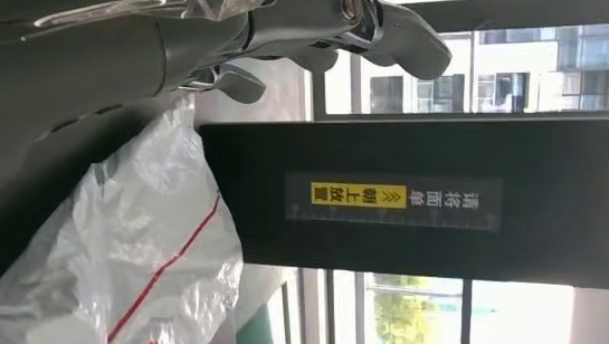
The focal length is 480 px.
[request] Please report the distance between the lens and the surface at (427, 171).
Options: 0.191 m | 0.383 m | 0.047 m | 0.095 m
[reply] 0.383 m
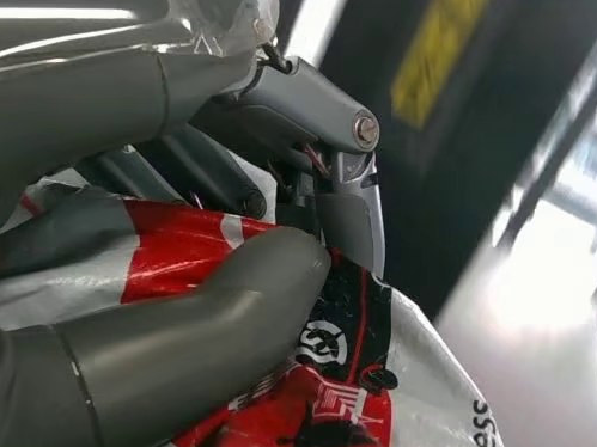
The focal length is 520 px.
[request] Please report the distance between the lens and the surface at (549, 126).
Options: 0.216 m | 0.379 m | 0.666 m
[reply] 0.216 m
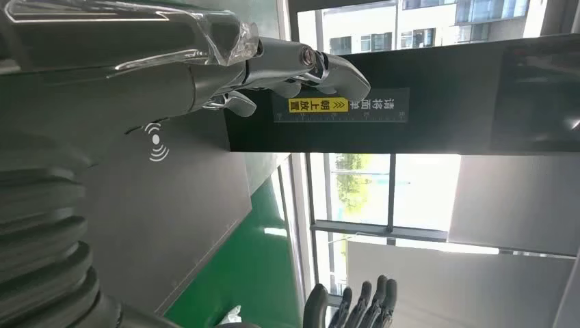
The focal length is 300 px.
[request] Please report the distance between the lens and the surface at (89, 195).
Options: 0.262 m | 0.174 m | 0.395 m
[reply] 0.262 m
